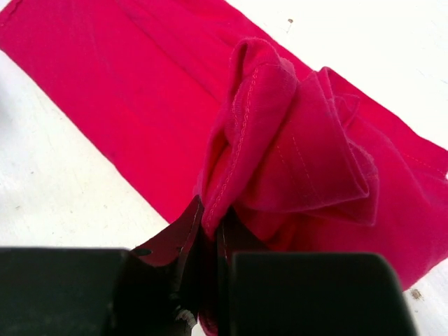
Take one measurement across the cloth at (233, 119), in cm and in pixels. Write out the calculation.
True size: about 16.1 cm
Opposite edges: (169, 220), (280, 46)
Size in the image = sqrt((280 - 169)^2 + (220 - 46)^2) = 206 px
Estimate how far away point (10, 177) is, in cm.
30.4
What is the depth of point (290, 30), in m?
0.20
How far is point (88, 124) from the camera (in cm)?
25.8
